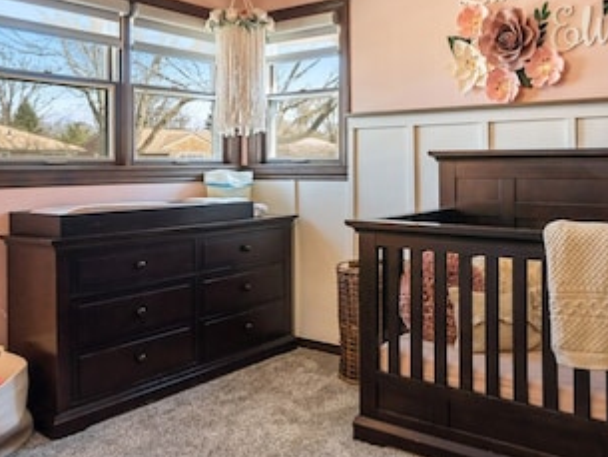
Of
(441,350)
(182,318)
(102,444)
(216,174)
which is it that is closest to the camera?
(441,350)

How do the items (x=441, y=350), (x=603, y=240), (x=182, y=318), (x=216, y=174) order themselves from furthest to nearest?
(x=216, y=174) > (x=182, y=318) > (x=441, y=350) > (x=603, y=240)

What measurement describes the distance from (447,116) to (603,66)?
32.6 inches

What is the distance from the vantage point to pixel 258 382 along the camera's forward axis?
10.5 feet

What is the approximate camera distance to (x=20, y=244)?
2.89 metres

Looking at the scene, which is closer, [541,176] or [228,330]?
[541,176]

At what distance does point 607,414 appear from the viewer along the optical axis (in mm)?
1819

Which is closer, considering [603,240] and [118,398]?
[603,240]

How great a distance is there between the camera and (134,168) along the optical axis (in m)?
3.49

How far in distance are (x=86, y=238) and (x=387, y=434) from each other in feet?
4.97

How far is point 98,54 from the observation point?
338cm

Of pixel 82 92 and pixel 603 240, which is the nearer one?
pixel 603 240

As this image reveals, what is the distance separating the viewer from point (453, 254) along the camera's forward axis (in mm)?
2175

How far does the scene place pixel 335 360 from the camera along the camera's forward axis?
3446mm

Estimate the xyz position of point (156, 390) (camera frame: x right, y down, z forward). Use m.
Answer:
(-0.66, 0.74, 3.04)

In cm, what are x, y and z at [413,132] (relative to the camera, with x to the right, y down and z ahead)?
(61, -53, 309)

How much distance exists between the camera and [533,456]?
1.99m

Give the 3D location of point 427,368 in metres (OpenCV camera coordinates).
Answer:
(0.49, 0.54, 2.29)

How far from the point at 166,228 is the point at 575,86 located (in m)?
2.08

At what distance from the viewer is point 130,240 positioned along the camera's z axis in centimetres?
291

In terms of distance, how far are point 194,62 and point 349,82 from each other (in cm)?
104

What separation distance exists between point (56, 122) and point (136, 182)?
0.50 m

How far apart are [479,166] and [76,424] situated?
208 centimetres
